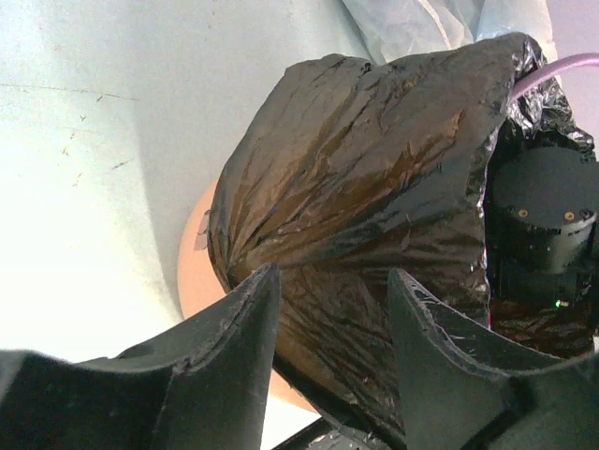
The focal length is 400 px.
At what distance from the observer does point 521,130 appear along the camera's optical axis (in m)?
0.209

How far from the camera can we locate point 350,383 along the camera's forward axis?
0.551 feet

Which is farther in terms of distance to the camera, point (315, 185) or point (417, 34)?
point (417, 34)

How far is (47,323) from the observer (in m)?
0.262

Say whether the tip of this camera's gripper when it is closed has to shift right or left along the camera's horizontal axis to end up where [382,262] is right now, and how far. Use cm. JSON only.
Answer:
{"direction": "right", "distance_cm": 2.0}

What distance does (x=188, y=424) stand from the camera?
6.2 cm

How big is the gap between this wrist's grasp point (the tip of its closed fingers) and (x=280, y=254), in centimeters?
2.8

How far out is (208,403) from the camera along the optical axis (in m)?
0.068

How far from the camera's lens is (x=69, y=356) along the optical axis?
0.878 ft

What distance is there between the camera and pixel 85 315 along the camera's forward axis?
0.277m

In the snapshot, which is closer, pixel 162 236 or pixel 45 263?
pixel 45 263

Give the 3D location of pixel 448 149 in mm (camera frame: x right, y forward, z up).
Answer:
(53, 139, 27)

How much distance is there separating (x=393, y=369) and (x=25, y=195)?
24.0cm

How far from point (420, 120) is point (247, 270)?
95 mm

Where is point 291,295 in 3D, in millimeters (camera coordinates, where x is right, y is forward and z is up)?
(-3, 170, -30)

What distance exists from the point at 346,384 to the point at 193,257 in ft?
0.617

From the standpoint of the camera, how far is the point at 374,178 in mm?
149

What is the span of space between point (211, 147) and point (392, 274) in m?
0.265

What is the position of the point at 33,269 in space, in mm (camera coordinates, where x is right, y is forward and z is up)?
(-162, 259, -27)

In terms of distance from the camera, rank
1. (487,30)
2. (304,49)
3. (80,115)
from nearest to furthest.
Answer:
1. (80,115)
2. (304,49)
3. (487,30)

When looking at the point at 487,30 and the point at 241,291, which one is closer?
the point at 241,291

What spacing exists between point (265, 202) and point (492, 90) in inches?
3.88

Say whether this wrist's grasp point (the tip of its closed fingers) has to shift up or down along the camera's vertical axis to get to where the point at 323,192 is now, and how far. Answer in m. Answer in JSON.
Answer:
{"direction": "up", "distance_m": 0.031}

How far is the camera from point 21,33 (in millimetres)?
266

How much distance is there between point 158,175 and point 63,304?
0.111 meters

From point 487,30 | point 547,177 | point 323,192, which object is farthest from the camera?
point 487,30

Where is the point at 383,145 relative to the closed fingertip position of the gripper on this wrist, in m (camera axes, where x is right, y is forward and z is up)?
(0.020, 0.002, 0.048)
